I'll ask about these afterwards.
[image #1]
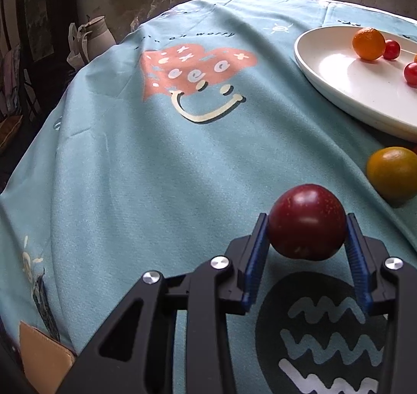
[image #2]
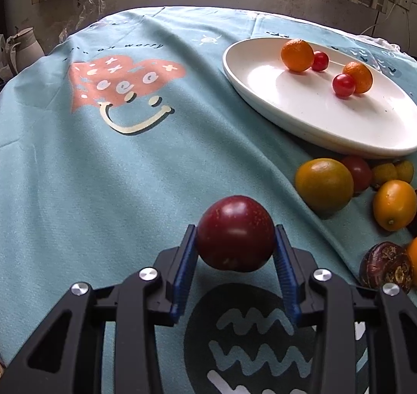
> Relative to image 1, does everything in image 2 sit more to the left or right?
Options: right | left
left
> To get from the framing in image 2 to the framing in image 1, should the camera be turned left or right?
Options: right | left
left
